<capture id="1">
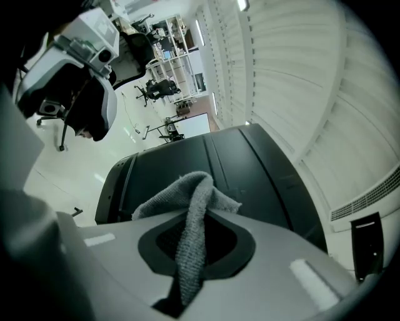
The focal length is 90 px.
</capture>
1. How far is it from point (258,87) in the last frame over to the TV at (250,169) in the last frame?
241.2 cm
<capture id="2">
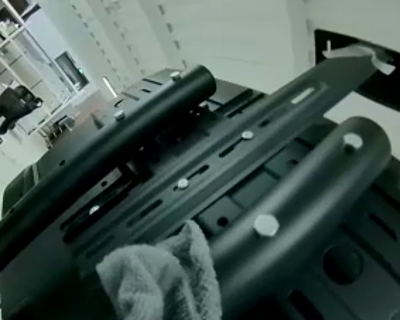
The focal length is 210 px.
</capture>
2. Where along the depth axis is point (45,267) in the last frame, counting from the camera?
24.5 cm
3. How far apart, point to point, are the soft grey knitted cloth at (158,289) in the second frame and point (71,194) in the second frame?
19.9 cm
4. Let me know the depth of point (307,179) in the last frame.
13.6 cm
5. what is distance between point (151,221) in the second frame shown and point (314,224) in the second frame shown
13.6 cm
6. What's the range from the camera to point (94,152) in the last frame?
23.9 cm
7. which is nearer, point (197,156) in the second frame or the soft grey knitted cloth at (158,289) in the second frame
the soft grey knitted cloth at (158,289) in the second frame
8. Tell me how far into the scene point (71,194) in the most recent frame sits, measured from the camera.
22.7 cm
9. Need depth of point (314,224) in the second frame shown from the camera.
11.7 cm
